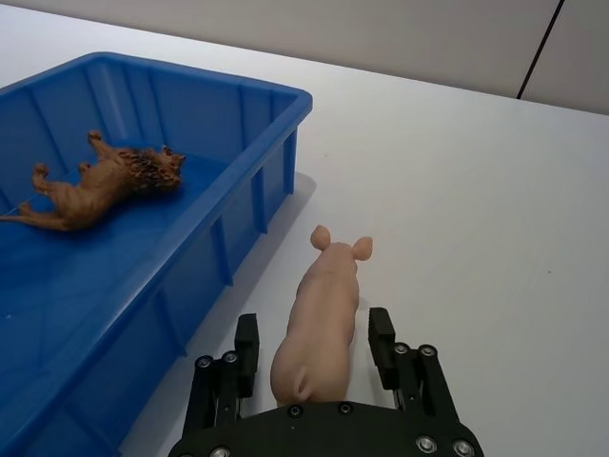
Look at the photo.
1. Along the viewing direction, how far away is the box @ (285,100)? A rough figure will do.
250 mm
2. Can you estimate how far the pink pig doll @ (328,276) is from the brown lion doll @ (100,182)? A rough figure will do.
163 mm
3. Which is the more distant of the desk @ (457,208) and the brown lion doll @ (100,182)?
The desk
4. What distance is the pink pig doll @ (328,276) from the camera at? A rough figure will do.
172 mm
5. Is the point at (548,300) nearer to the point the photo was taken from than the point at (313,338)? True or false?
False
